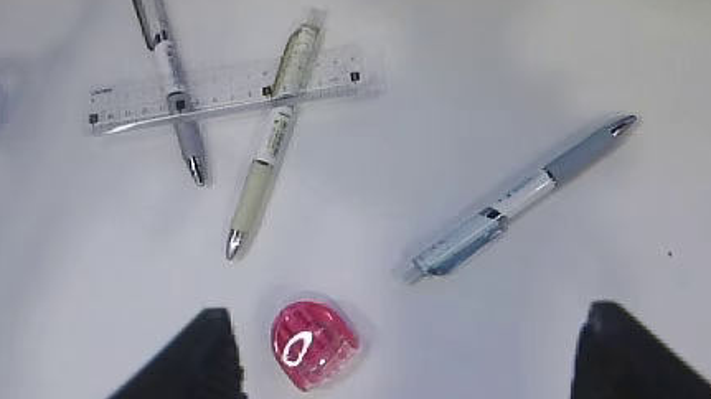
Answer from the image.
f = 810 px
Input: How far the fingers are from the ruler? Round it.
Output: My estimate: 36 centimetres.
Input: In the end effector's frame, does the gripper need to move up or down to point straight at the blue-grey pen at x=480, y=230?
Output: Go down.
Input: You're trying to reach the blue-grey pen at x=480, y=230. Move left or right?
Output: My answer: right.
